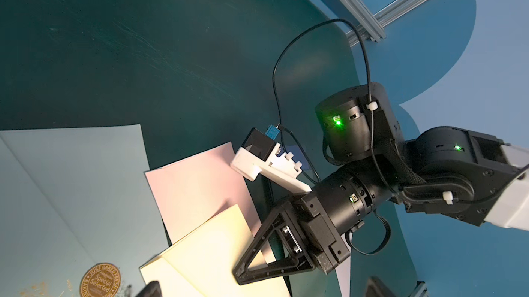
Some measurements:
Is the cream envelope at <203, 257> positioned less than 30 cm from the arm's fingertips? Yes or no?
Yes
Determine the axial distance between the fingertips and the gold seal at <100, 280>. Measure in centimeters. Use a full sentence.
In the gripper's forward direction, the gap from the tips to the gold seal at <100, 280> measures 5.5 cm.
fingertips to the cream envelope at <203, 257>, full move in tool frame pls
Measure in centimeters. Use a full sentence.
The gripper should go 5.8 cm to the left, 11.2 cm down and 10.4 cm forward.
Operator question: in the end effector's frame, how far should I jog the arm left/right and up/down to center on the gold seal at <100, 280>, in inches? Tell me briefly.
You'd move 4.6 in to the left and 3.0 in down.
